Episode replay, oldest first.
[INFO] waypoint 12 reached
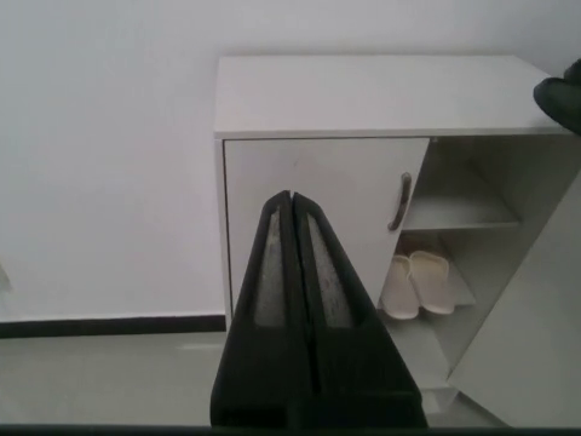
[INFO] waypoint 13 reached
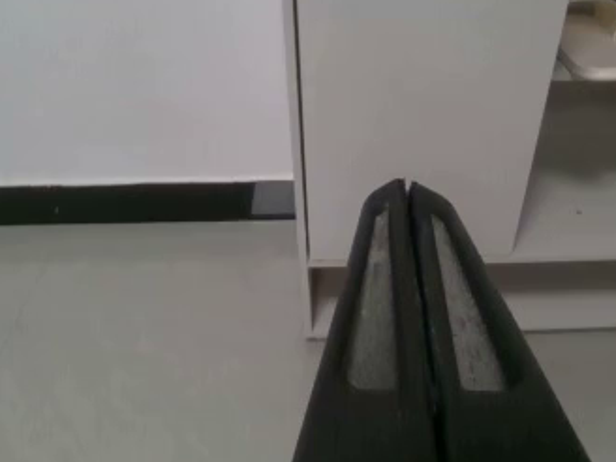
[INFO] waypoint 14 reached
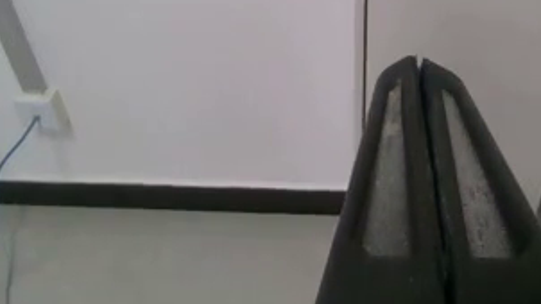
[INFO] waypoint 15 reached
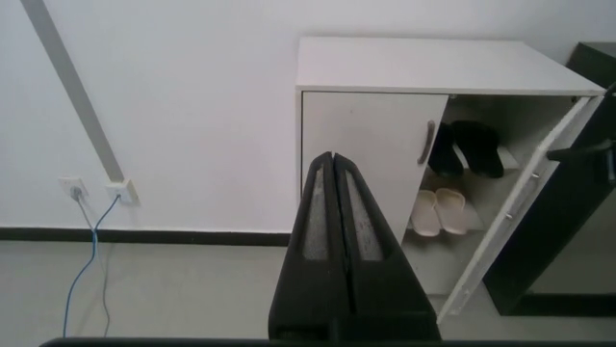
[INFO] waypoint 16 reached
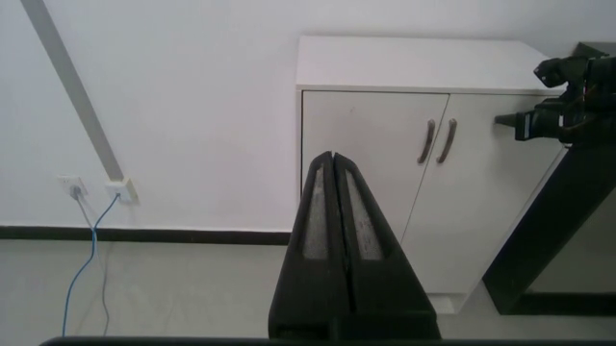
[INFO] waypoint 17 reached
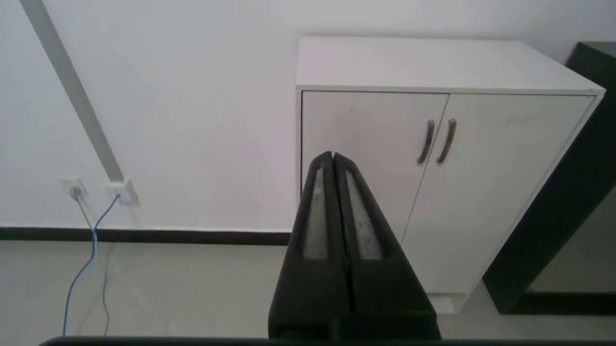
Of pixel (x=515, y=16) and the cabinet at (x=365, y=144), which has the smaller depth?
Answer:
The cabinet at (x=365, y=144)
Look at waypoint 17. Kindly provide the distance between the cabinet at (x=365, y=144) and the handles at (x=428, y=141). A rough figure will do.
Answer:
11cm
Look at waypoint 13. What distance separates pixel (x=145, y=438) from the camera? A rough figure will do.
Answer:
79cm
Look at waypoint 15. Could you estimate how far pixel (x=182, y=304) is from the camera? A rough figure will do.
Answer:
108cm
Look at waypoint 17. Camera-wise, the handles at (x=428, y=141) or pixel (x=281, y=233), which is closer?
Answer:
The handles at (x=428, y=141)
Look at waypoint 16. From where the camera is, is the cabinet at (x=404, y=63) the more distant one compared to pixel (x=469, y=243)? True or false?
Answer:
False
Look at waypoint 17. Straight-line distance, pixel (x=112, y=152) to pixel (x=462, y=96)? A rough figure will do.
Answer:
96cm
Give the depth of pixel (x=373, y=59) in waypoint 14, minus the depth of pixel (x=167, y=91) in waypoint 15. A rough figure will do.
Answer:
-20cm
